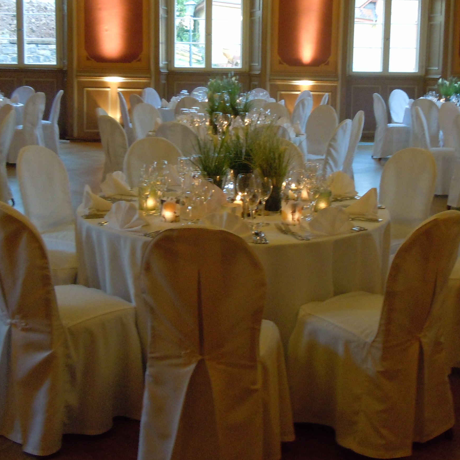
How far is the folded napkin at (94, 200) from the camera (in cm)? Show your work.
Endpoints: (78, 207), (111, 207)
True size ≈ 16.5 cm
Size in pixels = 111 - 78 = 33 px
Focal length ≈ 740 px
Depth = focal length × true size / size in pixels = 740 × 16.5 / 33 = 370.0 cm
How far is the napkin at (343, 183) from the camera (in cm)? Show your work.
Endpoints: (326, 184), (354, 184)
True size ≈ 15.6 cm
Size in pixels = 354 - 326 = 28 px
Depth = focal length × true size / size in pixels = 740 × 15.6 / 28 = 412.3 cm
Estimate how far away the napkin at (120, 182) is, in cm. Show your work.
Endpoints: (100, 192), (137, 192)
True size ≈ 18.0 cm
Size in pixels = 137 - 100 = 37 px
Depth = focal length × true size / size in pixels = 740 × 18.0 / 37 = 360.0 cm
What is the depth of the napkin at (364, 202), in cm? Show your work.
Endpoints: (344, 209), (377, 209)
True size ≈ 15.8 cm
Size in pixels = 377 - 344 = 33 px
Depth = focal length × true size / size in pixels = 740 × 15.8 / 33 = 354.3 cm
